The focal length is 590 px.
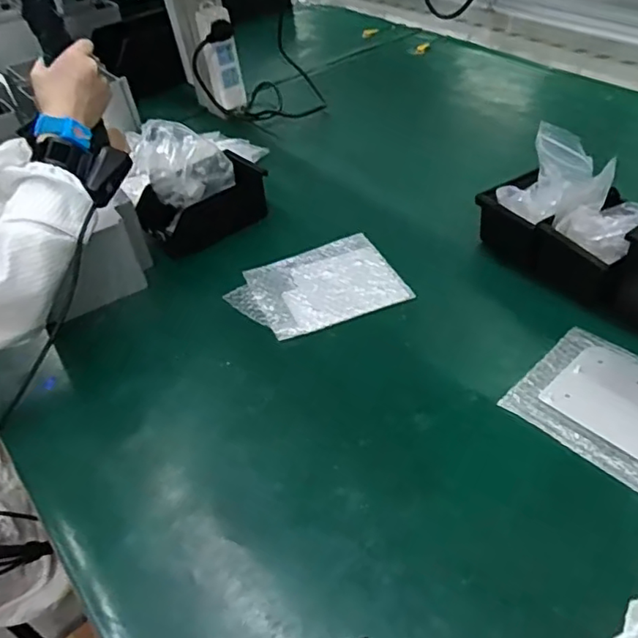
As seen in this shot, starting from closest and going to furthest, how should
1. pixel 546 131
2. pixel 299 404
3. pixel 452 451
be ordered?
1. pixel 452 451
2. pixel 299 404
3. pixel 546 131

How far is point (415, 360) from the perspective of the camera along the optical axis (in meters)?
0.660

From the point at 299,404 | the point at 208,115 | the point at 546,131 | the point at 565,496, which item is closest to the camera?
the point at 565,496

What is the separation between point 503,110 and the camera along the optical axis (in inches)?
44.28

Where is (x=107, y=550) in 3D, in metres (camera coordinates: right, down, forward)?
(-0.186, 0.206, 0.536)

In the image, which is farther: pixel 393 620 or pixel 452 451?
pixel 452 451

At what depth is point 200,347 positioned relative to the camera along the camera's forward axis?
72.4cm

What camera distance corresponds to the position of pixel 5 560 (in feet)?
2.422

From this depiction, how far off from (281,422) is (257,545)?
146 mm

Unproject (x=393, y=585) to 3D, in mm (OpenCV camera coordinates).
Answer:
(62, 219, 475)

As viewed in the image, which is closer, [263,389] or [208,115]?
[263,389]

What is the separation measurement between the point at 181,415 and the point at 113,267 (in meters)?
0.207

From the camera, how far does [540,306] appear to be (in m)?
0.692

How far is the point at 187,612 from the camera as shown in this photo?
481 millimetres

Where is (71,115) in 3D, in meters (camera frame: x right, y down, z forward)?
(-0.289, -0.239, 0.718)

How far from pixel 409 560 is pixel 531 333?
1.004 ft

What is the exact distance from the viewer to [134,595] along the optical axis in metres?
0.494

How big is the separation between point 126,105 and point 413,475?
0.848 m

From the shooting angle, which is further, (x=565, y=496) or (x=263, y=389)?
(x=263, y=389)

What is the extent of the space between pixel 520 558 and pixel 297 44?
1.612 m

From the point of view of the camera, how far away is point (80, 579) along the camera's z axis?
0.517 metres

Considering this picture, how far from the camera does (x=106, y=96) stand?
0.763 m

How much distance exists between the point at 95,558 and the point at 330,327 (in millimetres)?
351
